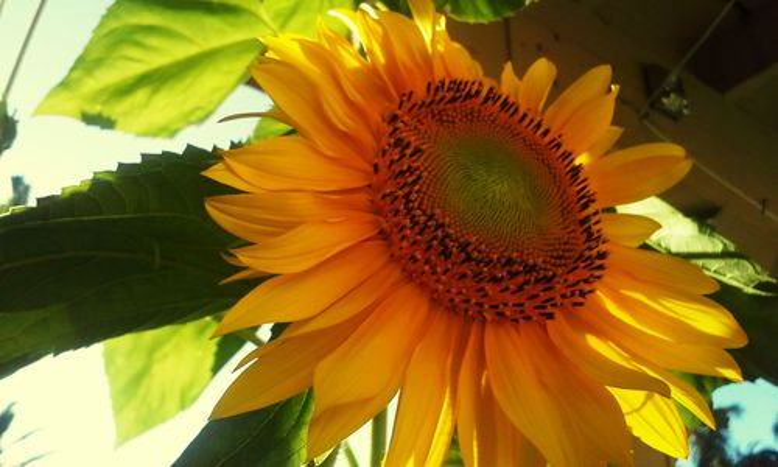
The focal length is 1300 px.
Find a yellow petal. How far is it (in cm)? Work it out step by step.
Position in the image: (305, 288)
Opposite edges: (218, 329), (388, 252)
Apparent span = √((388 - 218)² + (329 - 252)²) = 187 px
Actual span ≈ 6.3 cm
Distance from the camera = focal length × actual span / apparent span = 1300 × 6.3 / 187 = 43.8 cm
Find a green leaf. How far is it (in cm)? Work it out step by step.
Position in the image: (157, 374)
Opposite edges: (114, 416), (213, 321)
Apparent span = √((213 - 114)² + (416 - 321)²) = 137 px
Actual span ≈ 6.8 cm
Distance from the camera = focal length × actual span / apparent span = 1300 × 6.8 / 137 = 64.5 cm
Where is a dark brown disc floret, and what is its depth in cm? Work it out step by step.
Position in the image: (486, 204)
Opposite edges: (402, 98), (567, 307)
Apparent span = √((567 - 402)² + (307 - 98)²) = 266 px
Actual span ≈ 10.5 cm
Distance from the camera = focal length × actual span / apparent span = 1300 × 10.5 / 266 = 51.3 cm
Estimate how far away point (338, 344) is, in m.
0.446
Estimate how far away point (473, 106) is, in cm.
54.3
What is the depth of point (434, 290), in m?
0.476
